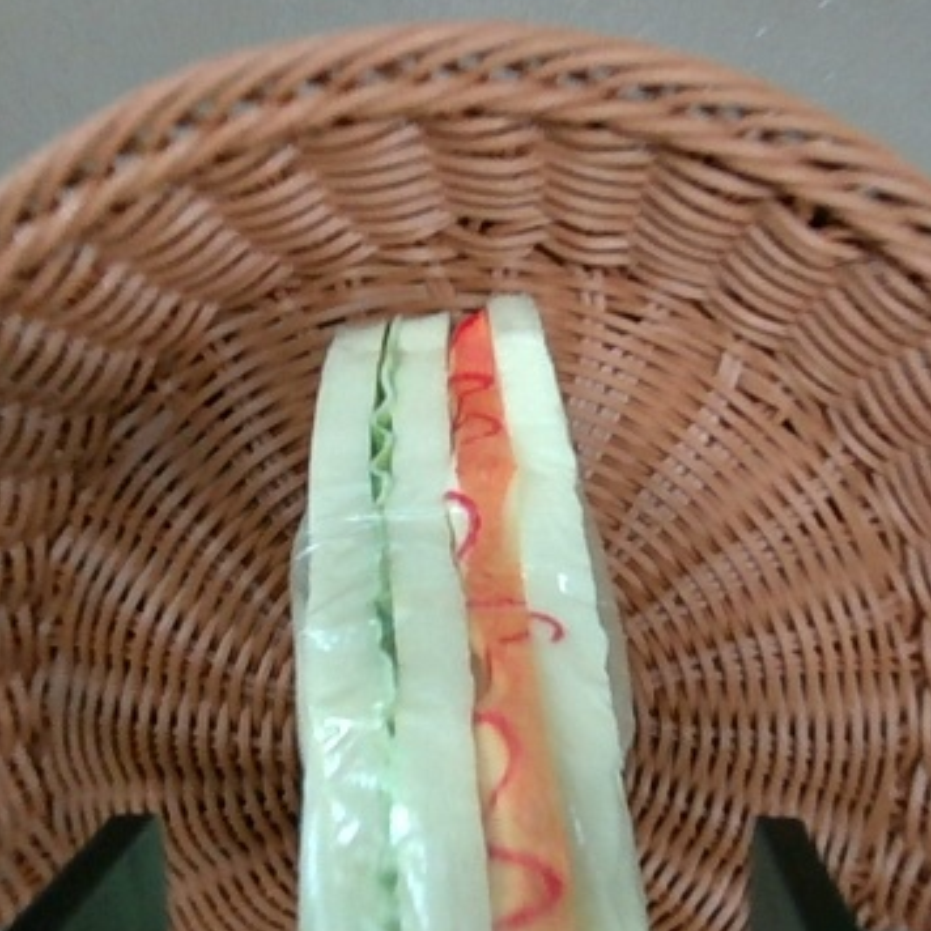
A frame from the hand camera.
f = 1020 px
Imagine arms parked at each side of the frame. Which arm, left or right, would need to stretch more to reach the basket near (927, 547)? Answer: left
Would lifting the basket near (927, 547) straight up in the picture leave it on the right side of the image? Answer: yes
